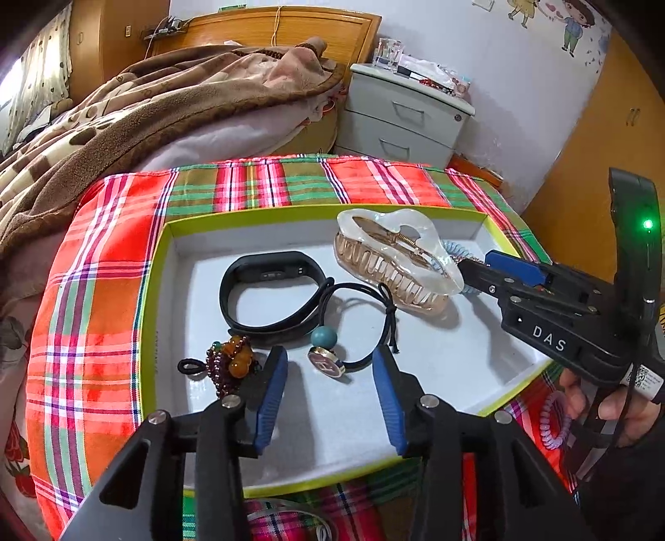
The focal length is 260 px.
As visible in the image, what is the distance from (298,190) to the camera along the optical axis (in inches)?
8.52

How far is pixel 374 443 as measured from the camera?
115 mm

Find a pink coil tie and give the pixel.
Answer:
(555, 420)

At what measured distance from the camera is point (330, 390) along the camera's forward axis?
0.128 metres

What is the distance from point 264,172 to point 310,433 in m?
0.225

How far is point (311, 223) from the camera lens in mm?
171

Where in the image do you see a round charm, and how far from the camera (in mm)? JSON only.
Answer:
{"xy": [328, 344], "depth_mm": 123}

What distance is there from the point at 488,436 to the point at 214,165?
0.294m

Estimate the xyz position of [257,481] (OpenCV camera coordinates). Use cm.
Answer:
(-3.4, 9.4, 9.3)

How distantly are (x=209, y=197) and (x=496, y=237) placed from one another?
0.876 feet

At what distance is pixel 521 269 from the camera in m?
0.164

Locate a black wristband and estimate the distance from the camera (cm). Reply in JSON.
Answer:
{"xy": [265, 291], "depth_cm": 15.5}

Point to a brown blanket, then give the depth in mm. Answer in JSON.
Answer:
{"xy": [146, 108], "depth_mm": 263}

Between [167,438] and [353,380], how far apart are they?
0.099 metres

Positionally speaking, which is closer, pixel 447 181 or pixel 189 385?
pixel 189 385

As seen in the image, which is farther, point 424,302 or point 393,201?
point 393,201

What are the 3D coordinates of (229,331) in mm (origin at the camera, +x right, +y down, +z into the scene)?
(-53, 24, 127)

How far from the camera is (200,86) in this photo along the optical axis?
13.26 inches

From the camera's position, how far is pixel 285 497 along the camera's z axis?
0.302 feet

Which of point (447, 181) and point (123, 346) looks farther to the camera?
point (447, 181)

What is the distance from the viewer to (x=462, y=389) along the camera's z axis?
0.139 metres
